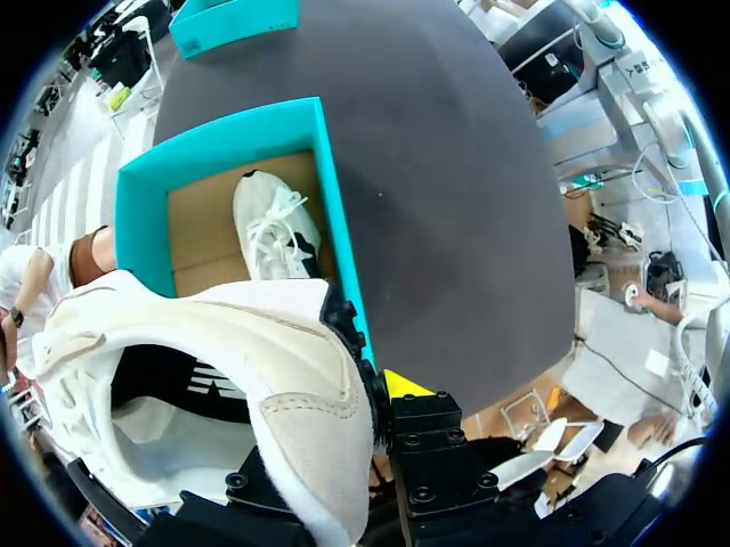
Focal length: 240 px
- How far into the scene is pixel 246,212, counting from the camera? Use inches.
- Roughly 10.9 in from the viewpoint.
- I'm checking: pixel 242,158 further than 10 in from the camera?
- Yep.
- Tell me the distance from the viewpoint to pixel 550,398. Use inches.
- It's 62.2 in away.
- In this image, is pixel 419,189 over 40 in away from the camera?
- Nope.
